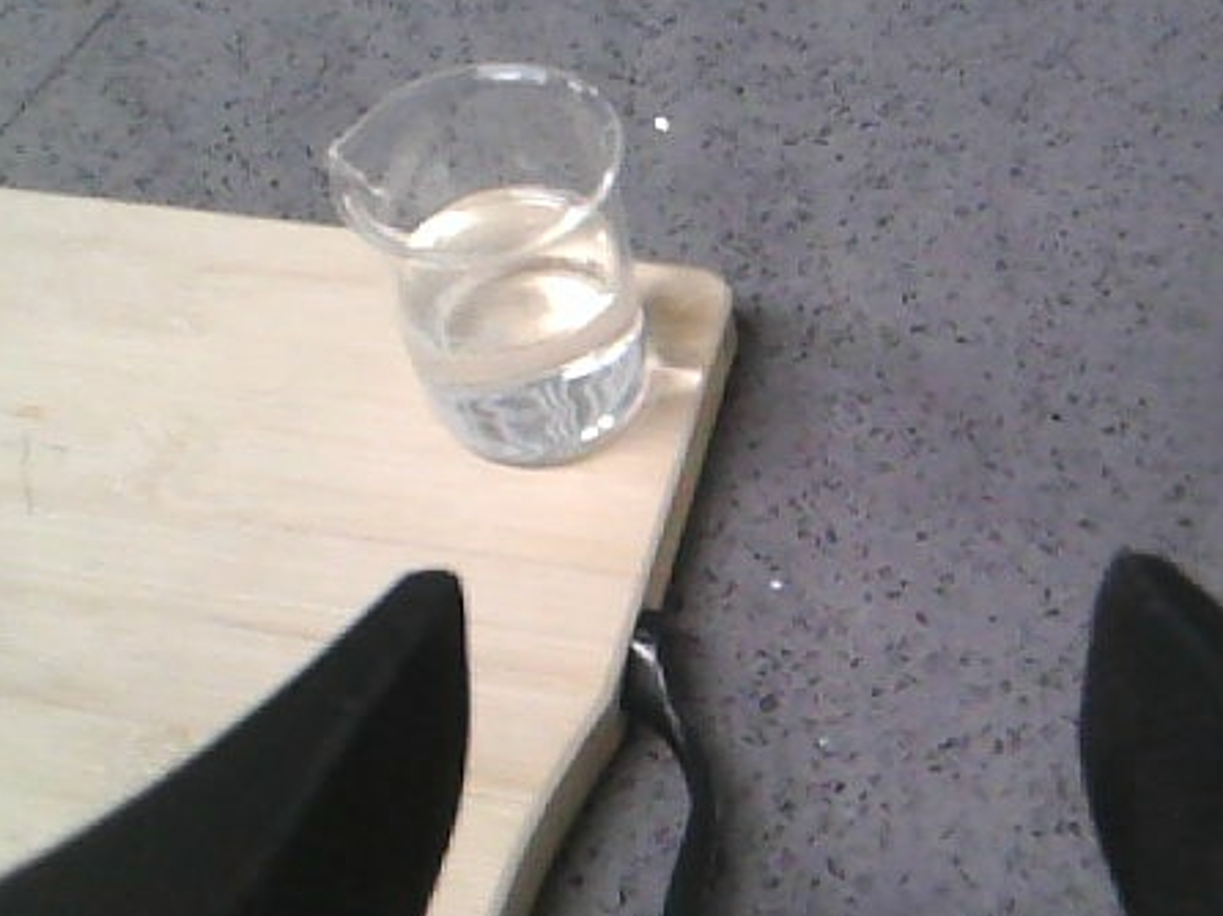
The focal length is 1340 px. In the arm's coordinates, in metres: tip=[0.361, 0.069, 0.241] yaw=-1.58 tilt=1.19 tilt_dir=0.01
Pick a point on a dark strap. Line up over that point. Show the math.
Dark strap: at (695, 799)
Where the gripper would land: below the picture
Gap right in the picture ≈ -0.023 m
Gap up in the picture ≈ 0.041 m
Picture right, in the arm's axes = (cos(yaw), sin(yaw)) = (cos(-1.58), sin(-1.58)) = (-0.009, -1.000)
Picture up, in the arm's axes = (-sin(yaw), cos(yaw)) = (1.000, -0.009)
Move = gap right × picture right + gap up × picture up = -0.023 × (-0.009, -1.000) + 0.041 × (1.000, -0.009) = (0.041, 0.023) m
New position = tip + move = (0.361, 0.069) + (0.041, 0.023) = (0.402, 0.092) m
Length of the move = √(0.041² + 0.023²) = 0.047 m
Lined up already (within 0.02 m)? 0.047 ≥ 0.02, so no
